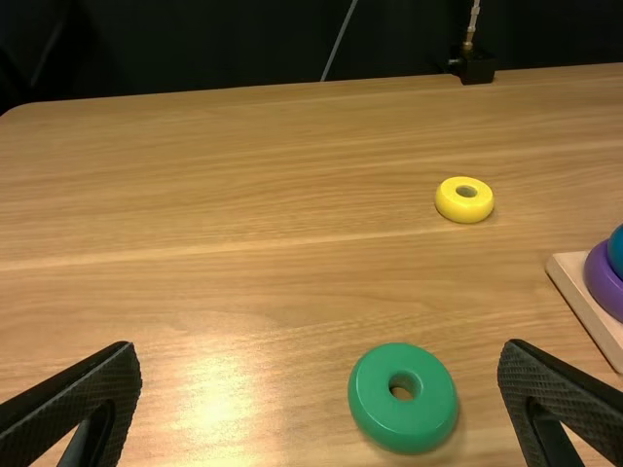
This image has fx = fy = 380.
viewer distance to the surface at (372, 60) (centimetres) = 63
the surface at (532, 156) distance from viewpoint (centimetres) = 40
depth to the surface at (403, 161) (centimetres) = 40
